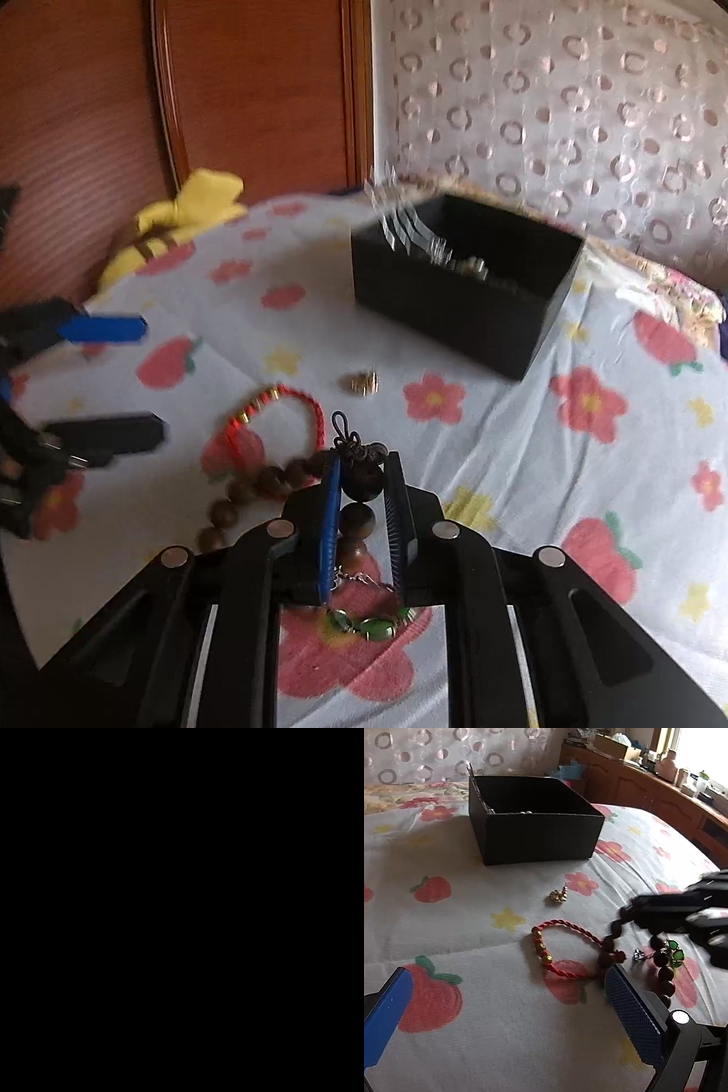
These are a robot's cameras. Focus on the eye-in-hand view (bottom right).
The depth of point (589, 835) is 24.7 cm.
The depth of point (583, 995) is 15.5 cm.
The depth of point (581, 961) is 17.4 cm.
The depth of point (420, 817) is 27.8 cm.
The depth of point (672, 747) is 151.0 cm.
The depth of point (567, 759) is 192.0 cm.
